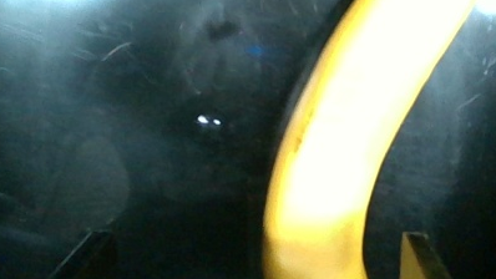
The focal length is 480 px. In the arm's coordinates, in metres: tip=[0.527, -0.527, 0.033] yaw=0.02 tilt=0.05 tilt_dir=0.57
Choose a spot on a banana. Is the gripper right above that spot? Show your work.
Banana: at (380, 54)
Going straight down, the gripper lands at: (259, 253)
Offset right in the picture ≈ 0.041 m
Offset up in the picture ≈ 0.069 m
Picture right, in the arm's axes = (cos(yaw), sin(yaw)) = (cos(0.02), sin(0.02)) = (1.000, 0.020)
Picture up, in the arm's axes = (-sin(yaw), cos(yaw)) = (-0.020, 1.000)
Move = offset right · picture right + offset up · picture up = 0.041 · (1.000, 0.020) + 0.069 · (-0.020, 1.000) = (0.040, 0.070) m
New position = tip + move = (0.527, -0.527) + (0.040, 0.070) = (0.567, -0.457) m
Length of the move = √(0.040² + 0.070²) = 0.081 m
Lined up (within 0.02 m)? 0.081 ≥ 0.02, so no
